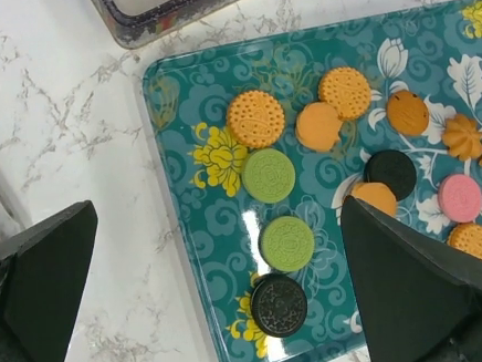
- Suppose a sheet of paper hides the photo's left half. Would most of the teal tray at (447, 51) be hidden?
1: no
2: yes
- 1
- Coming at the round orange cookie at (254, 114) from the side opposite the patterned round cookie at (471, 238): is that the left or right in the camera image?
1: right
2: left
- 2
- If the aim is to nudge the round orange cookie at (254, 114) so it ends up nearer the patterned round cookie at (471, 238), should the gripper contact the round orange cookie at (254, 114) on its left or right side from the camera's perspective?
1: left
2: right
- 1
